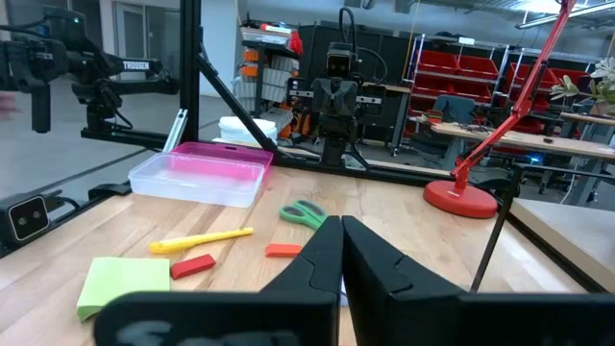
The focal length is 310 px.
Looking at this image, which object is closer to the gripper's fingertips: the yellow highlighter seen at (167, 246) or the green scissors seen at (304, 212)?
yellow highlighter
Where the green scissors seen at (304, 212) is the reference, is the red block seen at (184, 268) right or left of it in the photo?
left
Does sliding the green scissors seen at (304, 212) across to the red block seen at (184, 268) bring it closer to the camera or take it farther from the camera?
closer
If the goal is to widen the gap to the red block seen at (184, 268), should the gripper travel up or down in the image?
up
